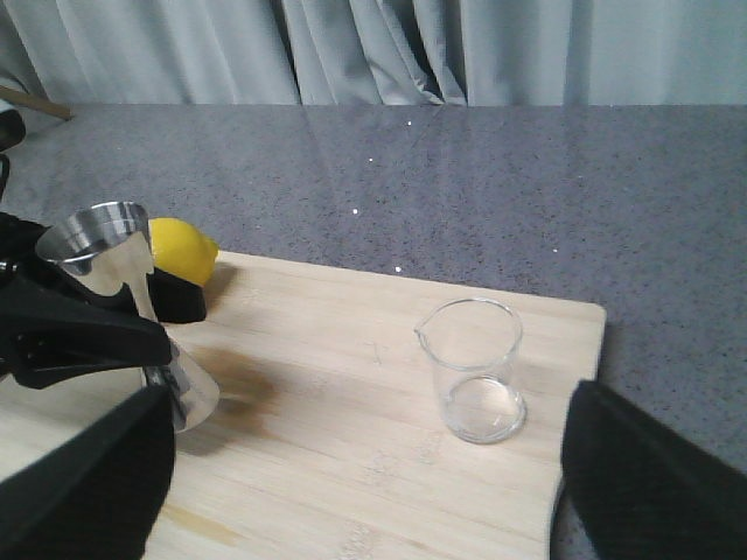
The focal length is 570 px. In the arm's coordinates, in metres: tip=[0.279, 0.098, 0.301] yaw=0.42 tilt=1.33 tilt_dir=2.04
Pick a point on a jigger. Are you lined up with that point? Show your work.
Jigger: pixel (99, 245)
Where the gripper would land if lowered straight down: below the picture
Gap right in the picture ≈ -0.129 m
Gap up in the picture ≈ 0.143 m
Picture right, in the arm's axes = (cos(yaw), sin(yaw)) = (cos(0.42), sin(0.42)) = (0.913, 0.408)
Picture up, in the arm's axes = (-sin(yaw), cos(yaw)) = (-0.408, 0.913)
Move = gap right · picture right + gap up · picture up = -0.129 · (0.913, 0.408) + 0.143 · (-0.408, 0.913) = (-0.176, 0.078) m
Target = tip + move = (0.279, 0.098) + (-0.176, 0.078) = (0.103, 0.176) m
Length of the move = √((-0.176)² + 0.078²) = 0.193 m
Lined up (within 0.02 m)? 0.193 ≥ 0.02, so no
